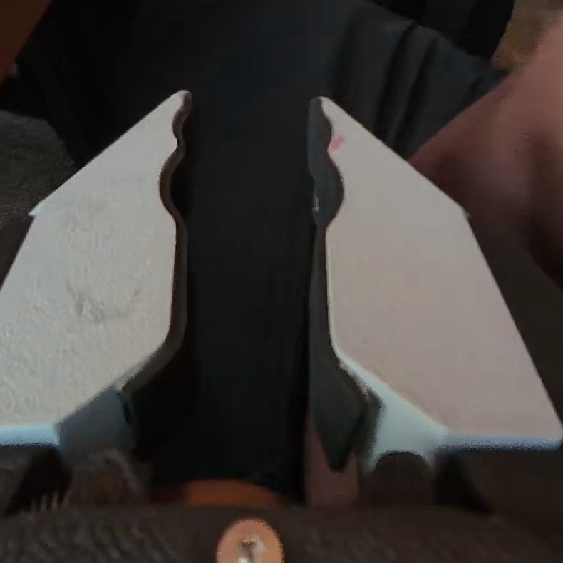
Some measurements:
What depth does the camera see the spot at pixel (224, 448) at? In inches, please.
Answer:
9.0 inches
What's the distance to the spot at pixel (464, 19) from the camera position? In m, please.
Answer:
0.744 meters
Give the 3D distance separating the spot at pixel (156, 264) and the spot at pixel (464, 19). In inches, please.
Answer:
31.5 inches
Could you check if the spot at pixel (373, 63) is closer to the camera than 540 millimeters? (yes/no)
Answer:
yes
